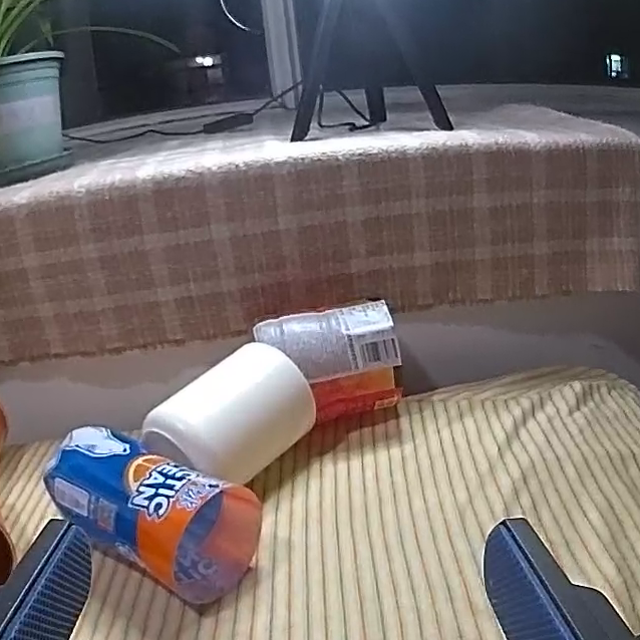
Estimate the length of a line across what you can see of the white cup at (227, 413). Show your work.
Real size ≈ 7.0 cm
Edges: (199, 375), (266, 467)
Size in pixels = √((266 - 199)² + (467 - 375)²) = 114 px
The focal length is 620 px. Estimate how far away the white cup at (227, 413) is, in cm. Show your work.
Distance = focal length × real size / size in pixels = 620 × 7.0 / 114 = 38.1 cm
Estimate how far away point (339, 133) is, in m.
0.48
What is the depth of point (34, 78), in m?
0.48
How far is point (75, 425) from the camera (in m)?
0.49
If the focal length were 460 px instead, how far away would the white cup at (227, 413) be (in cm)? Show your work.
Distance = focal length × real size / size in pixels = 460 × 7.0 / 114 = 28.2 cm
